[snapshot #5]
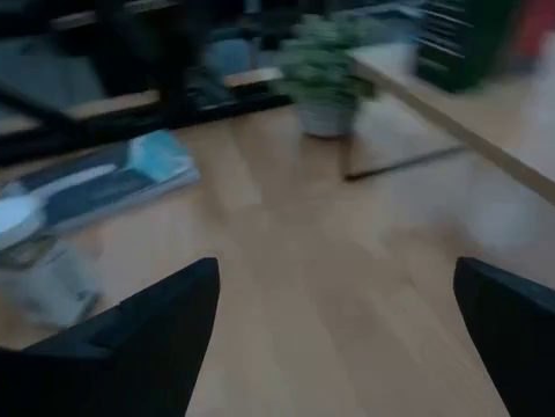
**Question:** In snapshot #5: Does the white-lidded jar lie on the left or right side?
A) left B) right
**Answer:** A)

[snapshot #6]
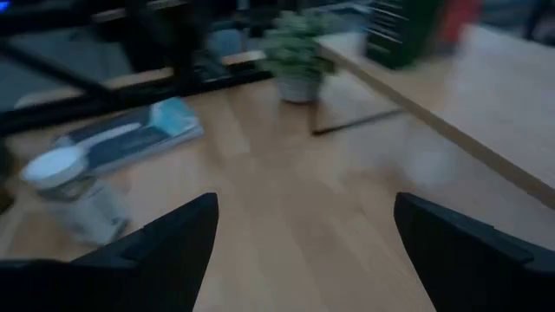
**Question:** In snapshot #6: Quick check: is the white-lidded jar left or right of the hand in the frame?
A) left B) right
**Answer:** A)

